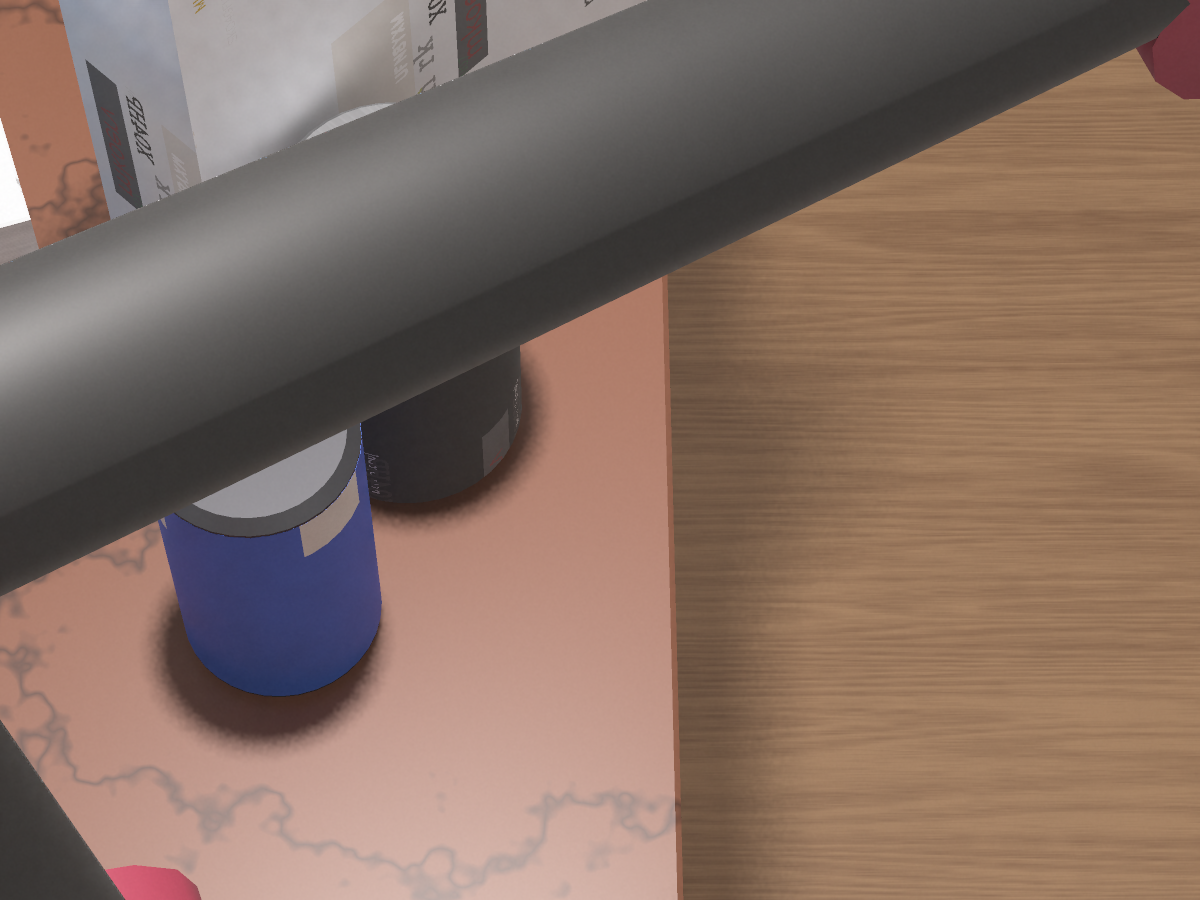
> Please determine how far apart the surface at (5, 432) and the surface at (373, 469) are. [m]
Around 0.470 metres
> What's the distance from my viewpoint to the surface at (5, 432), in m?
Around 0.548 metres
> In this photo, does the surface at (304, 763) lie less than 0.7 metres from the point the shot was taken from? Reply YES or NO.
NO
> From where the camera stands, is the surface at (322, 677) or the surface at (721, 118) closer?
The surface at (721, 118)
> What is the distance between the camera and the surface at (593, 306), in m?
Around 0.652 metres
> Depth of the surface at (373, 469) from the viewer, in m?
Around 1.017 metres
